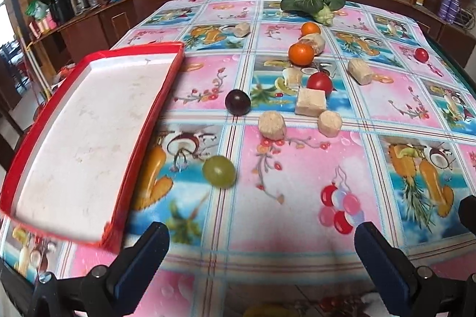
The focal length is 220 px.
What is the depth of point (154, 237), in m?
0.09
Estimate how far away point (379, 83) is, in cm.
27.7
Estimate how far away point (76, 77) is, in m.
0.26
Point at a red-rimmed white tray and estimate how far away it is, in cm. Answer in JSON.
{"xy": [69, 183], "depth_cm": 16.8}
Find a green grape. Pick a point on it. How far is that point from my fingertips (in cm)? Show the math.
Where the fingertips would meet: at (261, 217), depth ≈ 13.1 cm
Green grape: at (219, 171), depth ≈ 16.8 cm
Forward = object depth − fingertip depth = 16.8 − 13.1 = 3.7 cm
Right of the fingertips ≈ -3.2 cm
Down from the fingertips ≈ -2.5 cm
Straight-line distance = √(forward² + right² + down²) = √(3.7² + (-3.2)² + (-2.5)²) = 5.5 cm
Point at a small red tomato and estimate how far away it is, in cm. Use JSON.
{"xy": [320, 81], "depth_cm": 23.0}
